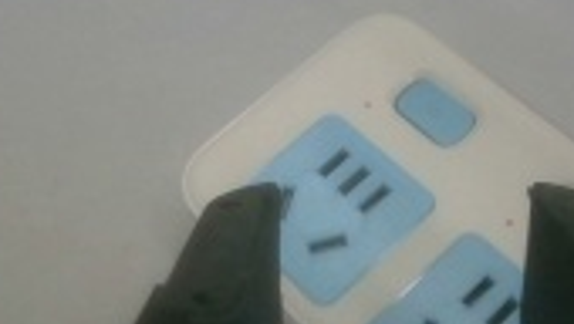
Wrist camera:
How far does point <467, 119> lie from the point of view of this shot? No need to be exact.

From where the picture was taken, point <467, 119> is about 162 mm away.

How far does point <366, 302> lie from the point of view of this shot? No need to be exact.

From where the picture was taken, point <366, 302> is about 145 mm away.

How far does point <518, 258> lie from the point of view of this shot? No need to be exact.

From where the picture was taken, point <518, 258> is about 145 mm away.

How far does point <180, 21> lie from the point of view of this shot? No need to be exact.

From where the picture was taken, point <180, 21> is about 225 mm away.

How far does point <123, 59> lie from the point of view of this shot? No need to be exact.

From where the picture was taken, point <123, 59> is about 221 mm away.

How far does point <477, 45> lie from the point of view of this shot? No need to be exact.

From where the picture was taken, point <477, 45> is about 206 mm away.

What distance is point <356, 106> from the camera at? No need to be exact.

The depth at point <356, 106> is 168 mm.

